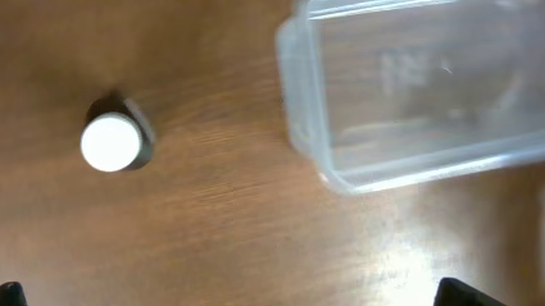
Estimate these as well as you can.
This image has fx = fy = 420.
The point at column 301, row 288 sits thirty-eight centimetres from the camera.
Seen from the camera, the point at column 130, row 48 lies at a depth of thirty-two centimetres.
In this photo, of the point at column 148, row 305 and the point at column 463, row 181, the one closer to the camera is the point at column 148, row 305.
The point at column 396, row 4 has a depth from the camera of thirty-six centimetres.
